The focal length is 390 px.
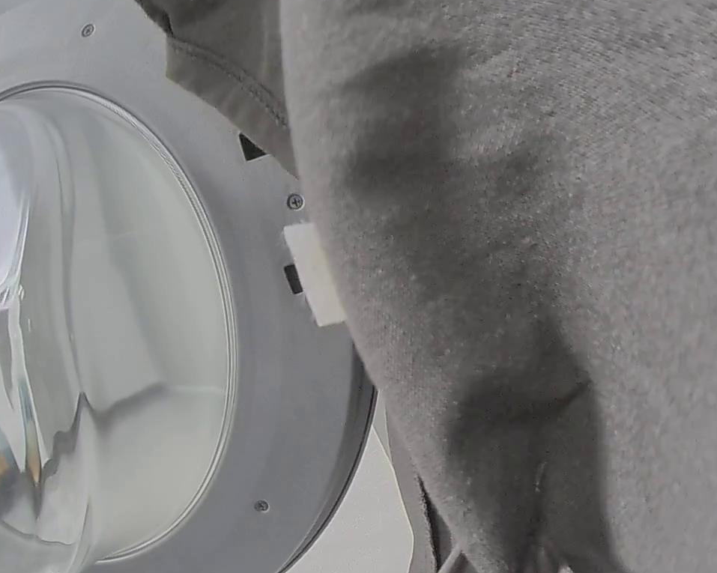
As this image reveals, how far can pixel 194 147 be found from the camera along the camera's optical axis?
0.223 meters

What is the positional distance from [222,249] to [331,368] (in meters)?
0.090

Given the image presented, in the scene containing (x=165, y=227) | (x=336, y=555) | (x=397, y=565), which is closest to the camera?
(x=165, y=227)

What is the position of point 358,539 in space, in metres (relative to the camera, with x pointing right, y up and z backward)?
(-0.025, -0.415, -0.585)

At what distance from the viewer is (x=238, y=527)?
227 millimetres

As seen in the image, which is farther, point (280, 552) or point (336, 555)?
point (336, 555)

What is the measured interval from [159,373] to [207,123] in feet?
0.466

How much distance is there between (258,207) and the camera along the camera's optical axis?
22.4 centimetres

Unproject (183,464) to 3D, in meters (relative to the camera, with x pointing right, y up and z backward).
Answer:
(-0.111, -0.102, -0.226)

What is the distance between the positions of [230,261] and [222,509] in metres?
0.148

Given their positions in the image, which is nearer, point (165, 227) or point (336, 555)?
point (165, 227)

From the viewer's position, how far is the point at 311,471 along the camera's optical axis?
0.229 metres

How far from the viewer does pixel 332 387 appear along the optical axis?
8.95 inches

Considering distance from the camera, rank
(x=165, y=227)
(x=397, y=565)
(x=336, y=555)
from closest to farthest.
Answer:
(x=165, y=227), (x=397, y=565), (x=336, y=555)

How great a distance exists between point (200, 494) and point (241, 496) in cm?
2.6

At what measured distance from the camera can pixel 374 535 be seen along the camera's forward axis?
579 mm

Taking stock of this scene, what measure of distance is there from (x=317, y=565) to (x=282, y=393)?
515 millimetres

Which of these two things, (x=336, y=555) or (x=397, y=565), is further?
(x=336, y=555)

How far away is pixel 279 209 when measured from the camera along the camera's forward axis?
0.225 meters

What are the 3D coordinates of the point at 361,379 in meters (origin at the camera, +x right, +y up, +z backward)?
(0.000, -0.055, -0.233)

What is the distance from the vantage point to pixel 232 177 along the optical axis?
0.224 metres

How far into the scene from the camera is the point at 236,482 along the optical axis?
0.226 meters

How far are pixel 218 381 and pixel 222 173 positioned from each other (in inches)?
4.51
